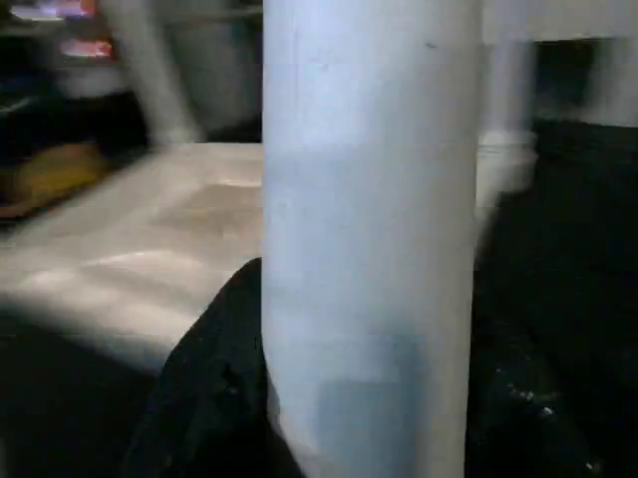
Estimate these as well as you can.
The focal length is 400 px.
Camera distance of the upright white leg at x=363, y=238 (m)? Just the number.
0.064
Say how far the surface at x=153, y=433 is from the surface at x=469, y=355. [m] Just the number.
0.056
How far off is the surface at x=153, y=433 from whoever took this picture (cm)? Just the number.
6.1
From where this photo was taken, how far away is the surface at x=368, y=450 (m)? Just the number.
0.066
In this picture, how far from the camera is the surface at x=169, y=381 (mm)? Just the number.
69
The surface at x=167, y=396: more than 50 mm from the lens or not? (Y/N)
Y
